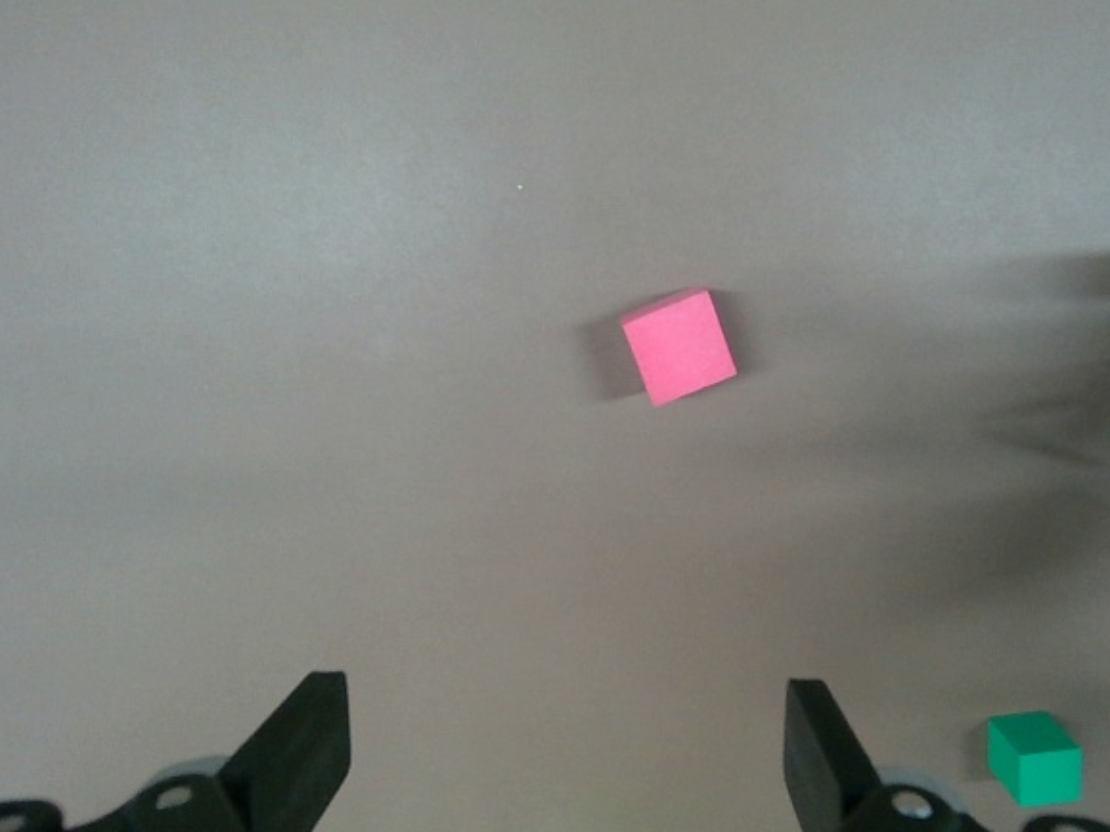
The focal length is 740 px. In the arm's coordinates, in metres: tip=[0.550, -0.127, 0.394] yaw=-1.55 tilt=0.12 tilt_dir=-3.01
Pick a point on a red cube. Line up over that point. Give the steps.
Red cube: at (680, 347)
Where the gripper would land: (593, 414)
Gap right in the image ≈ 0.059 m
Gap up in the image ≈ 0.055 m
Image right, in the arm's axes = (cos(yaw), sin(yaw)) = (cos(-1.55), sin(-1.55)) = (0.021, -1.000)
Image up, in the arm's axes = (-sin(yaw), cos(yaw)) = (1.000, 0.021)
Move = gap right × image right + gap up × image up = 0.059 × (0.021, -1.000) + 0.055 × (1.000, 0.021) = (0.056, -0.058) m
Goal = tip + move = (0.550, -0.127) + (0.056, -0.058) = (0.606, -0.185) m
Length of the move = √(0.056² + (-0.058)²) = 0.081 m
Lined up to begin with (within 0.02 m)? 0.081 ≥ 0.02, so no
